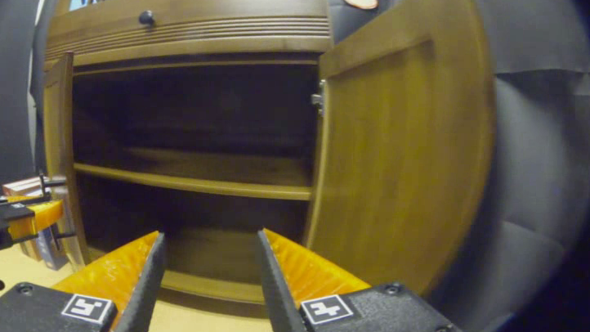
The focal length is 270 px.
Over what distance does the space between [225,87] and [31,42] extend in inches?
44.93

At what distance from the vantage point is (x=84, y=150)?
0.476 metres

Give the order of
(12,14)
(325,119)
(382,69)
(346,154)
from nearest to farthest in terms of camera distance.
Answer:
(382,69) < (346,154) < (325,119) < (12,14)

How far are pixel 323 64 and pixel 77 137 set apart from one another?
560 millimetres

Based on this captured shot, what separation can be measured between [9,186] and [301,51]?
770 mm

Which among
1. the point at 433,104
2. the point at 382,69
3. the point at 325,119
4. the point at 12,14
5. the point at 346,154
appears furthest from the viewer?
the point at 12,14

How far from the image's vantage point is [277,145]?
27.51 inches

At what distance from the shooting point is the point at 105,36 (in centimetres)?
30.6

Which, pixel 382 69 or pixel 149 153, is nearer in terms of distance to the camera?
pixel 382 69

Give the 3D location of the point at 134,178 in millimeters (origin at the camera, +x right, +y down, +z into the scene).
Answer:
(-265, 31, 381)

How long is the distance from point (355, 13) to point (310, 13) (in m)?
0.727

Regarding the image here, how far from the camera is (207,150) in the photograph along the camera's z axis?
0.659 meters

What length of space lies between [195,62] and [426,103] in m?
0.330

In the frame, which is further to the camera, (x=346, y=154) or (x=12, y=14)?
(x=12, y=14)

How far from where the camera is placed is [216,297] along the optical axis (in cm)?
45.7

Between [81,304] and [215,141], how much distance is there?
0.664m

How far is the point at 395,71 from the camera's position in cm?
16.8

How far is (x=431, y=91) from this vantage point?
134mm

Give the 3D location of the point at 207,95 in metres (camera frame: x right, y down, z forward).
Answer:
(-0.233, -0.217, 0.656)

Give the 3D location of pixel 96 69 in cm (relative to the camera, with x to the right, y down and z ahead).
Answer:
(-33.1, -18.7, 32.5)

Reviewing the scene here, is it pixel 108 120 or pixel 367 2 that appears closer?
pixel 108 120

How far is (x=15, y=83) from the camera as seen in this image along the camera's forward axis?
610mm

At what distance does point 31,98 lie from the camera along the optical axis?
723mm
